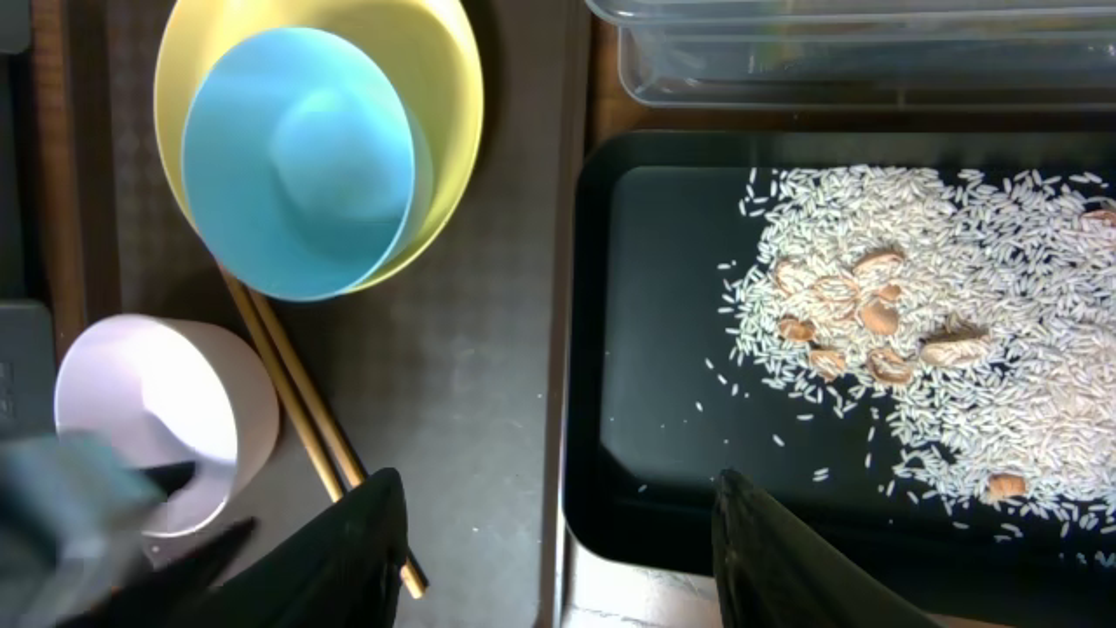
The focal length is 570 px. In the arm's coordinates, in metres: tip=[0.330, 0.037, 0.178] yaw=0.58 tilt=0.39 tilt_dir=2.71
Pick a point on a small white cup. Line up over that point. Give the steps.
Small white cup: pixel (164, 389)
Going straight down, the gripper lands at: (636, 347)
Error right in the picture ≈ -0.284 m
Error up in the picture ≈ -0.037 m
Picture right, in the arm's axes = (cos(yaw), sin(yaw)) = (cos(0.58), sin(0.58)) = (0.836, 0.548)
Picture up, in the arm's axes = (-sin(yaw), cos(yaw)) = (-0.548, 0.836)
Move = error right × picture right + error up × picture up = -0.284 × (0.836, 0.548) + (-0.037) × (-0.548, 0.836) = (-0.217, -0.187) m
Goal = tip + move = (0.330, 0.037) + (-0.217, -0.187) = (0.113, -0.150) m
Length of the move = √((-0.217)² + (-0.187)²) = 0.286 m
Lined up before moving (within 0.02 m)? 0.286 ≥ 0.02, so no
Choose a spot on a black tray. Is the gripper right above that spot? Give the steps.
Black tray: pixel (660, 227)
Going straight down, the gripper lands at: (636, 347)
Error right in the picture ≈ 0.010 m
Error up in the picture ≈ 0.058 m
Picture right, in the arm's axes = (cos(yaw), sin(yaw)) = (cos(0.58), sin(0.58)) = (0.836, 0.548)
Picture up, in the arm's axes = (-sin(yaw), cos(yaw)) = (-0.548, 0.836)
Move = error right × picture right + error up × picture up = 0.010 × (0.836, 0.548) + 0.058 × (-0.548, 0.836) = (-0.023, 0.054) m
Goal = tip + move = (0.330, 0.037) + (-0.023, 0.054) = (0.307, 0.091) m
Length of the move = √((-0.023)² + 0.054²) = 0.059 m
Lined up (within 0.02 m)? 0.059 ≥ 0.02, so no
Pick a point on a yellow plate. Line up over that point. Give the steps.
Yellow plate: pixel (412, 34)
Going straight down, the gripper lands at: (636, 347)
Error right in the picture ≈ -0.112 m
Error up in the picture ≈ 0.154 m
Picture right, in the arm's axes = (cos(yaw), sin(yaw)) = (cos(0.58), sin(0.58)) = (0.836, 0.548)
Picture up, in the arm's axes = (-sin(yaw), cos(yaw)) = (-0.548, 0.836)
Move = error right × picture right + error up × picture up = -0.112 × (0.836, 0.548) + 0.154 × (-0.548, 0.836) = (-0.178, 0.067) m
Goal = tip + move = (0.330, 0.037) + (-0.178, 0.067) = (0.152, 0.104) m
Length of the move = √((-0.178)² + 0.067²) = 0.190 m
Lined up before moving (within 0.02 m)? 0.190 ≥ 0.02, so no
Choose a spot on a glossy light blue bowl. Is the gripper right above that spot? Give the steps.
Glossy light blue bowl: pixel (297, 136)
Going straight down, the gripper lands at: (636, 347)
Error right in the picture ≈ -0.180 m
Error up in the picture ≈ 0.107 m
Picture right, in the arm's axes = (cos(yaw), sin(yaw)) = (cos(0.58), sin(0.58)) = (0.836, 0.548)
Picture up, in the arm's axes = (-sin(yaw), cos(yaw)) = (-0.548, 0.836)
Move = error right × picture right + error up × picture up = -0.180 × (0.836, 0.548) + 0.107 × (-0.548, 0.836) = (-0.209, -0.009) m
Goal = tip + move = (0.330, 0.037) + (-0.209, -0.009) = (0.121, 0.028) m
Length of the move = √((-0.209)² + (-0.009)²) = 0.209 m
Lined up (within 0.02 m)? 0.209 ≥ 0.02, so no
